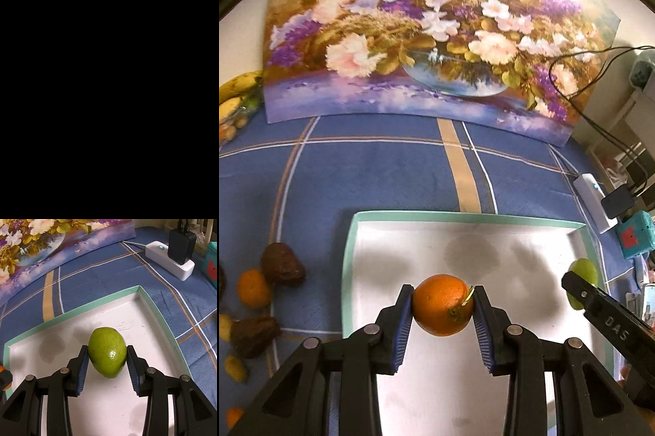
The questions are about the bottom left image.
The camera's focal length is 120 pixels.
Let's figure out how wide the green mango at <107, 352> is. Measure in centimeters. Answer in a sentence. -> The green mango at <107, 352> is approximately 3.6 cm in width.
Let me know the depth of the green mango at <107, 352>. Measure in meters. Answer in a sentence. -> The camera sees the green mango at <107, 352> at a depth of 0.100 m.
